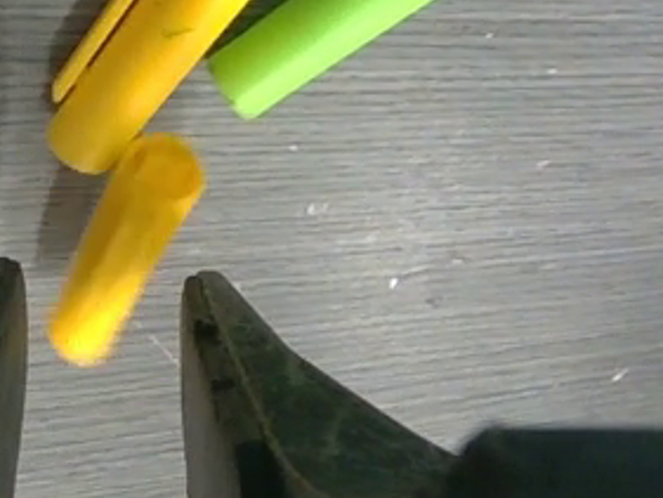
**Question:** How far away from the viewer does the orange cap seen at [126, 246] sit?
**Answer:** around 14.8 cm

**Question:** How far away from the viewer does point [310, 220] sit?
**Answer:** around 18.7 cm

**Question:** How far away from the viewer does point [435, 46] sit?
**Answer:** around 16.5 cm

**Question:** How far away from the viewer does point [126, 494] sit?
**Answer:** around 23.8 cm

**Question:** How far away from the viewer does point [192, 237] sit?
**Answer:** around 17.8 cm

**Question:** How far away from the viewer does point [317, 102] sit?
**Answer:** around 16.5 cm

